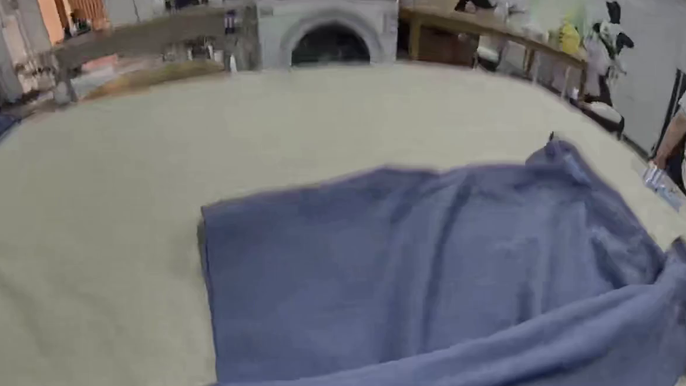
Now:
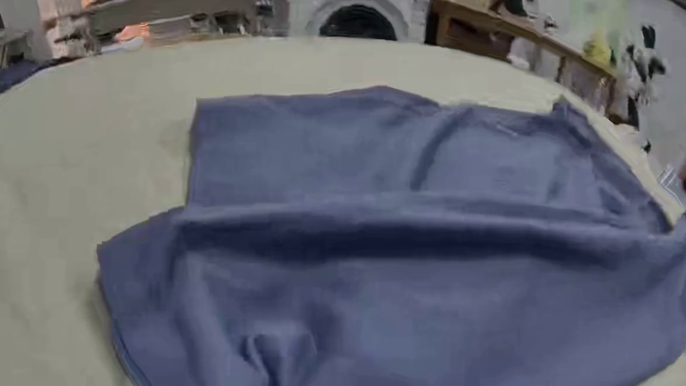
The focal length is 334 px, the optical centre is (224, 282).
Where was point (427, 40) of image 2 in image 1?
[400, 53]
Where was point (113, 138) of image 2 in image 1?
[117, 249]
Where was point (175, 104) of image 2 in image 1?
[174, 194]
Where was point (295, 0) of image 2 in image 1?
[265, 24]
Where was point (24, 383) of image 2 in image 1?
out of view
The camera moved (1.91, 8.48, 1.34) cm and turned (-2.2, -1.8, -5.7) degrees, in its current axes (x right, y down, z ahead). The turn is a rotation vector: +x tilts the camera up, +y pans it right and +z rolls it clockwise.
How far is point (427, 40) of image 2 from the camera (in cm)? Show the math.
Match in image 1: (400, 53)
Lens distortion: too large to triangulate
Depth by eye ≈ 103.5 cm
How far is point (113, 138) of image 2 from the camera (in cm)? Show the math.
Match in image 1: (117, 249)
Lens distortion: too large to triangulate
Depth by eye ≈ 28.9 cm
